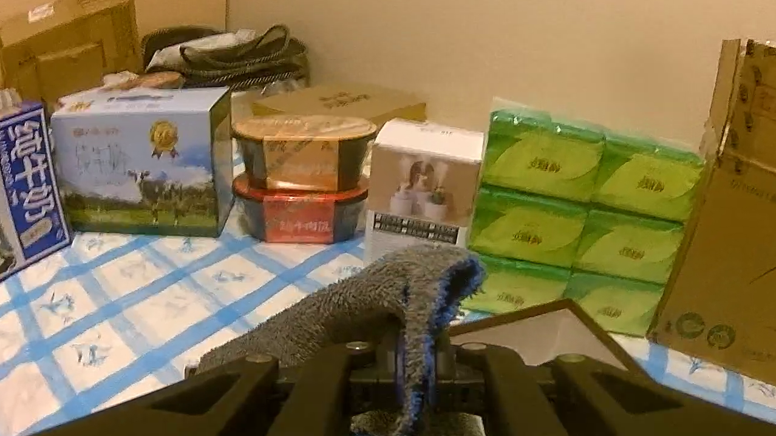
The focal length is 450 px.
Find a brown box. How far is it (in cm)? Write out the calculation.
Position in the image: (351, 99)
Edges: (274, 95), (425, 111)
Apparent size = sqrt((425 - 274)**2 + (111 - 95)**2) = 152 px
Real size ~ 40.4 cm
Depth = focal length * real size / apparent size = 450 * 40.4 / 152 = 119.6 cm
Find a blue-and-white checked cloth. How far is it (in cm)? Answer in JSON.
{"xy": [101, 324], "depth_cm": 43.6}
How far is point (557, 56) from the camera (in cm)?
99.7
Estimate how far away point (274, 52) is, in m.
1.268
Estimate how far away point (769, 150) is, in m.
0.380
